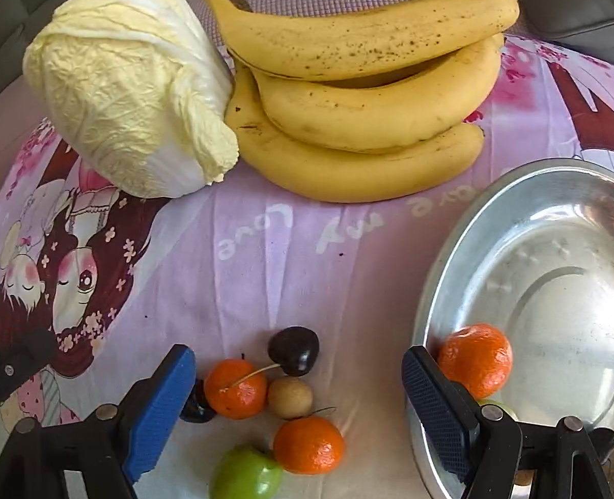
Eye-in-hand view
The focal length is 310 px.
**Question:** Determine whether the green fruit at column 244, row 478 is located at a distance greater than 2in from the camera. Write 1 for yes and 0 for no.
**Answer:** 1

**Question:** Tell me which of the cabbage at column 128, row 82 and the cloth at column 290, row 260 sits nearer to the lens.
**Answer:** the cabbage

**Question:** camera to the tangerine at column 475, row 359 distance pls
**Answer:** 12.6cm

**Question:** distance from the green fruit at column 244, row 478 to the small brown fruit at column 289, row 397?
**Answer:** 5.5cm

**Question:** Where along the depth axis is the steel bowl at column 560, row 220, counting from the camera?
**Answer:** 16.0cm

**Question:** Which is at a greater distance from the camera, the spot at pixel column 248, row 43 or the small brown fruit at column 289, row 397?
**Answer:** the small brown fruit at column 289, row 397

